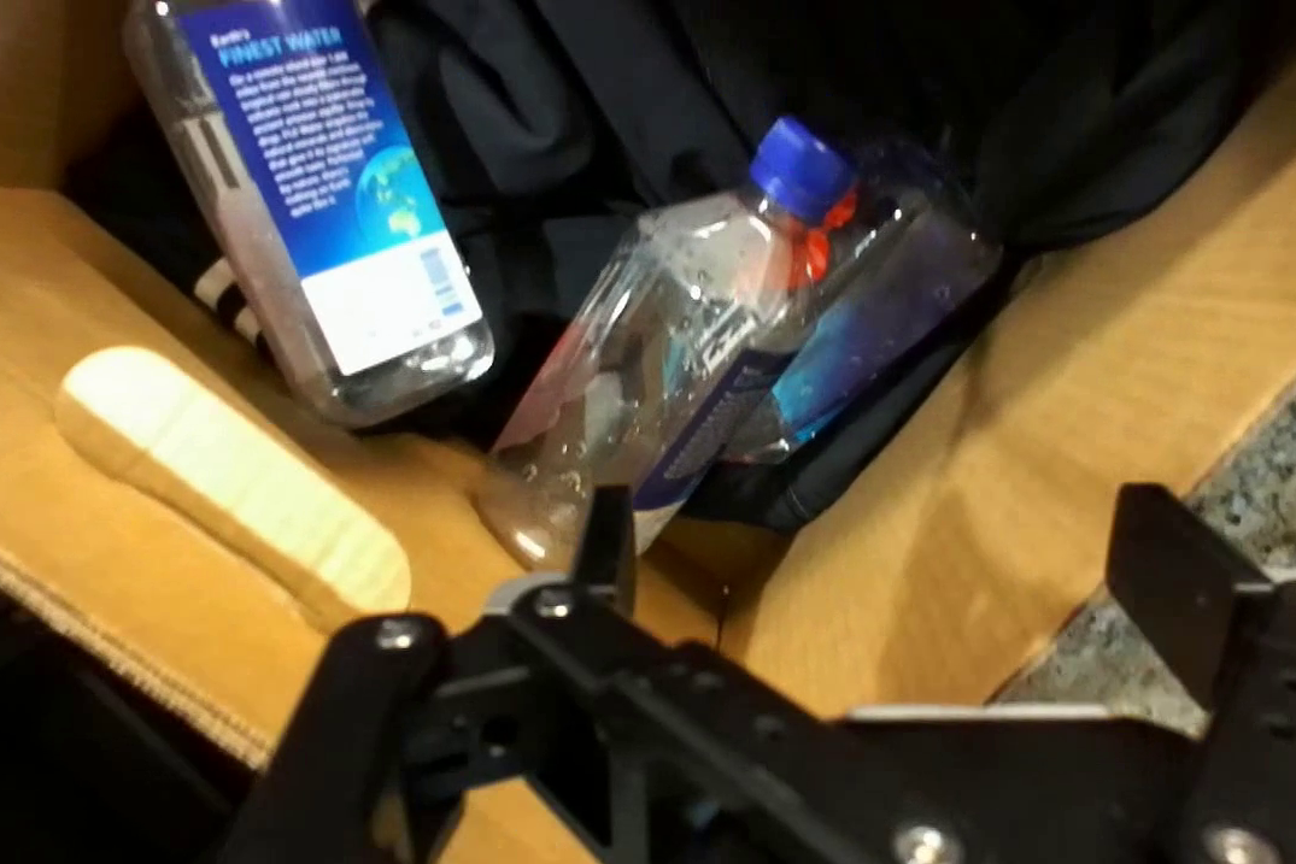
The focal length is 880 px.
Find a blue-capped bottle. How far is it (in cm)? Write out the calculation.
Pixel: (696, 317)
Edges: (591, 290), (752, 407)
Size in the image = √((752 - 591)² + (407 - 290)²) = 199 px
Actual size ≈ 7.2 cm
Depth = focal length · actual size / size in the image = 880 · 7.2 / 199 = 31.8 cm
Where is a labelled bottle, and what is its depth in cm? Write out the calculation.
Pixel: (257, 70)
Edges: (213, 232), (409, 141)
Size in the image = √((409 - 213)² + (232 - 141)²) = 216 px
Actual size ≈ 6.8 cm
Depth = focal length · actual size / size in the image = 880 · 6.8 / 216 = 27.7 cm
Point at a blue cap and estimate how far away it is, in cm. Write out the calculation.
Pixel: (803, 176)
Edges: (762, 141), (837, 203)
Size in the image = √((837 - 762)² + (203 - 141)²) = 97 px
Actual size ≈ 3.1 cm
Depth = focal length · actual size / size in the image = 880 · 3.1 / 97 = 28.1 cm
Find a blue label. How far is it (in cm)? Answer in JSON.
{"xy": [750, 377], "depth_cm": 31.0}
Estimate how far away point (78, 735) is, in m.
1.244
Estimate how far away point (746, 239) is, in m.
0.296
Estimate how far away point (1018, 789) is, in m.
0.087
